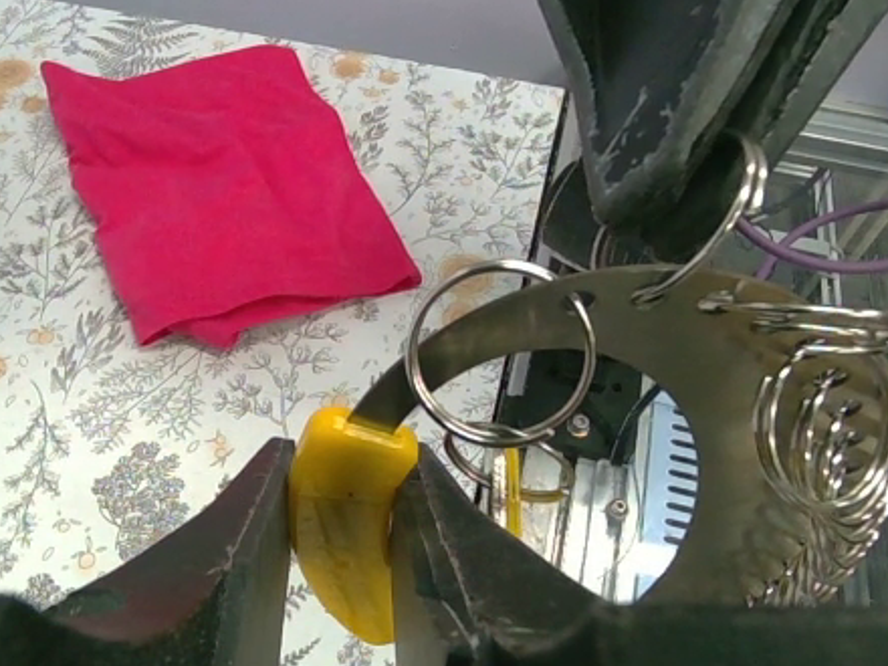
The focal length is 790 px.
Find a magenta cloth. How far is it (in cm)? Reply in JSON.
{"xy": [223, 192], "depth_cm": 55.7}
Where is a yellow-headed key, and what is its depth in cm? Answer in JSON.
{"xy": [350, 535], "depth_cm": 12.5}
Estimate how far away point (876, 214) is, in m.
0.610
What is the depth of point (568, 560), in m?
0.433
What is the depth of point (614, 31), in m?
0.113
